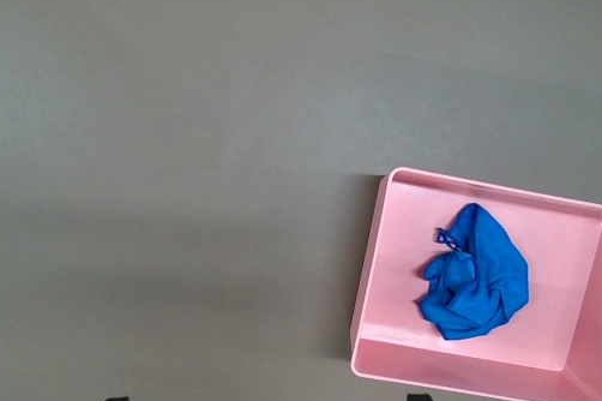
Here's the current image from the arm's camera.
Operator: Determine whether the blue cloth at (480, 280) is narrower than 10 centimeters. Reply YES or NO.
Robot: NO
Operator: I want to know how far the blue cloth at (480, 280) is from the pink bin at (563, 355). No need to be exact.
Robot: 18 centimeters
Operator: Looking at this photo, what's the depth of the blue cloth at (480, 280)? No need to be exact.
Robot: 58 centimeters
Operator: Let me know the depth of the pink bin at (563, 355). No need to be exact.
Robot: 64 centimeters
